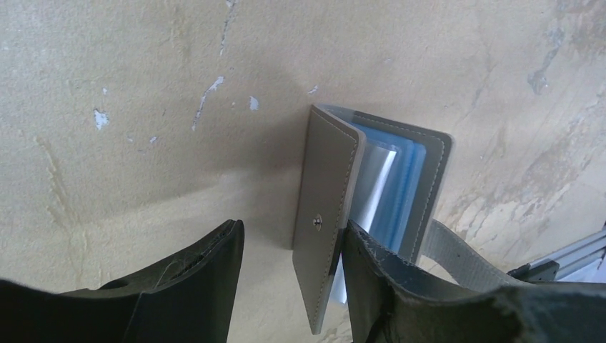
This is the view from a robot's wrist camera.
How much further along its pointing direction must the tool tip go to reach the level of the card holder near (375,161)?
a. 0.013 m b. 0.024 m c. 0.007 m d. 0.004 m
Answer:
b. 0.024 m
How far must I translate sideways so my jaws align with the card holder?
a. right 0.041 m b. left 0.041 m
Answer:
a. right 0.041 m
